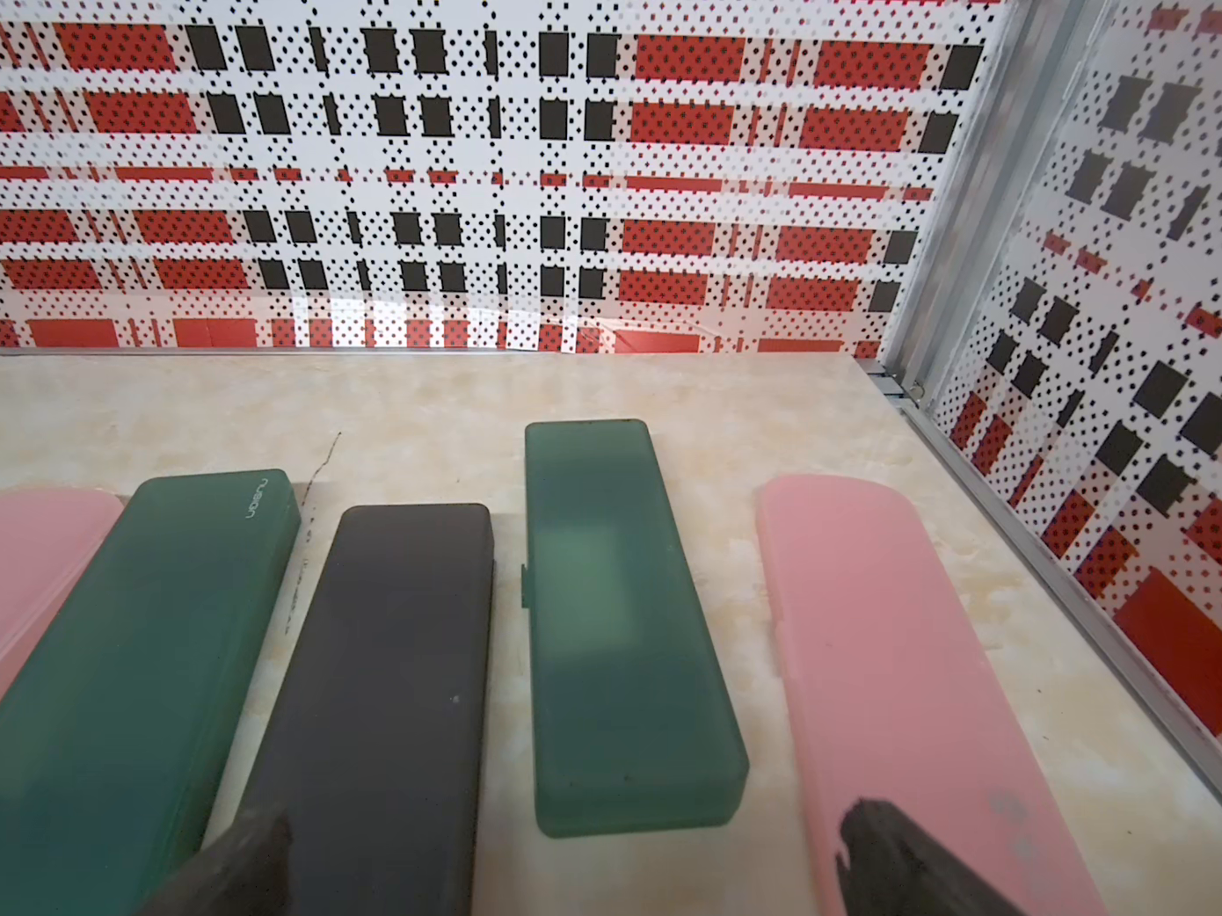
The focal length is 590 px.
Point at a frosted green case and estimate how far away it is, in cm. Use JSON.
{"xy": [622, 629], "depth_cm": 23.0}
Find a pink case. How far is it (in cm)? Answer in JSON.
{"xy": [887, 657], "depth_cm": 25.2}
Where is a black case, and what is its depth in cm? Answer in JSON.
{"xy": [385, 731], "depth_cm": 19.8}
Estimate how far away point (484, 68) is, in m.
0.381
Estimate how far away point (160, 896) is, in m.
0.074
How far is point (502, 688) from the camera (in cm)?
24.2
